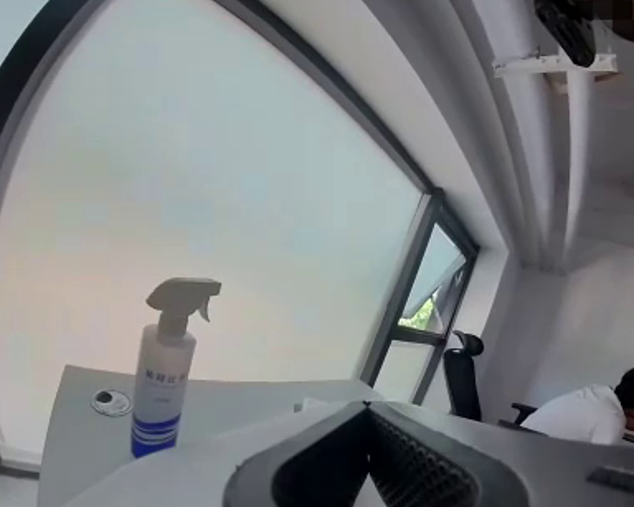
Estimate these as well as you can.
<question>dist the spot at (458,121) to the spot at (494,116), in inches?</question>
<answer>Around 8.8in.</answer>
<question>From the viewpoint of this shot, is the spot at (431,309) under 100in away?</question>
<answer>Yes.</answer>
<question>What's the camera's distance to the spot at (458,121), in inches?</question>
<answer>Around 33.9in.</answer>
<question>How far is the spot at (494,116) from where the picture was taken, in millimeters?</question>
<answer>Around 876mm.</answer>
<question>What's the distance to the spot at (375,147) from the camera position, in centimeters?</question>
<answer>Around 111.0cm.</answer>
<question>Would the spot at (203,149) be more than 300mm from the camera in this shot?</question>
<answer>Yes.</answer>
